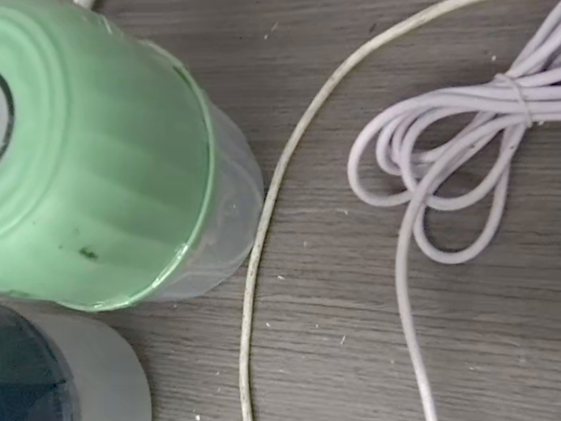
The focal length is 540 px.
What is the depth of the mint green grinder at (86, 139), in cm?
13.9
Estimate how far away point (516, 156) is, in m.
0.21
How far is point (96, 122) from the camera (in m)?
0.14
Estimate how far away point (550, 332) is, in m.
0.20
